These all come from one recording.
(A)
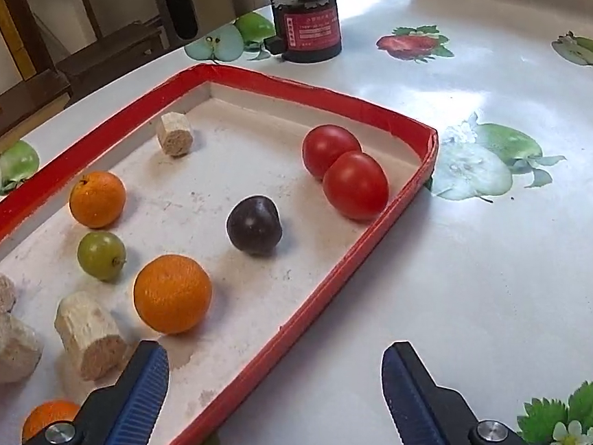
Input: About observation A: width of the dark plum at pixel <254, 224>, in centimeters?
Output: 2.7 cm
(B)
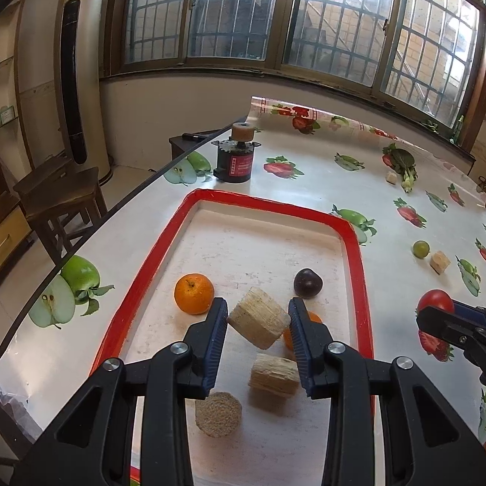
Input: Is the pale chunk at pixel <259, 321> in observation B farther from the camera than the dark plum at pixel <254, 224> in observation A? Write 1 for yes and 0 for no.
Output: 0
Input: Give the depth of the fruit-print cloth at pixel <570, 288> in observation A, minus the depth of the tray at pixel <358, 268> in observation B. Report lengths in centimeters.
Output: -6.3 cm
